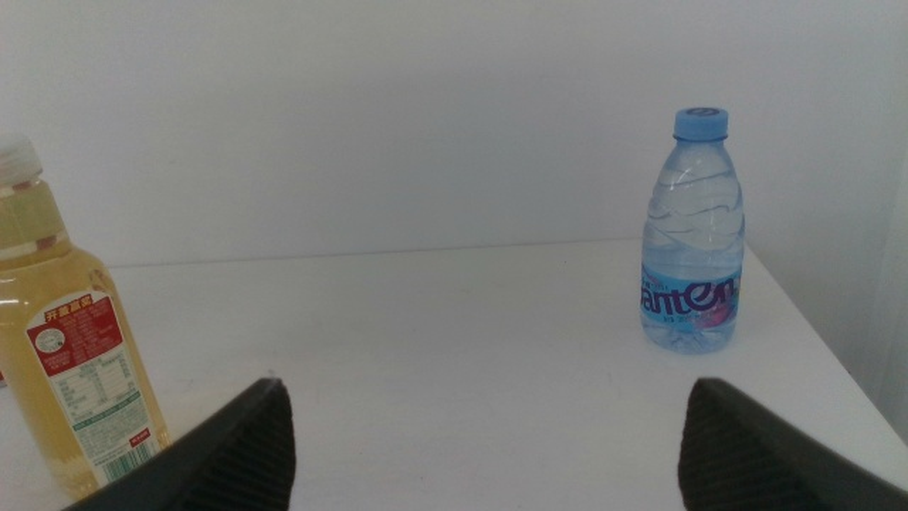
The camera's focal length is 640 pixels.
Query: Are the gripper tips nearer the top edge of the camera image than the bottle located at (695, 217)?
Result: No
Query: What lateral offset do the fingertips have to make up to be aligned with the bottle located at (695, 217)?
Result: Right by 14.9 centimeters
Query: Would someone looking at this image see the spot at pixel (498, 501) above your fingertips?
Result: No
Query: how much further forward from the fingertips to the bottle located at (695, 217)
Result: 30.0 centimeters
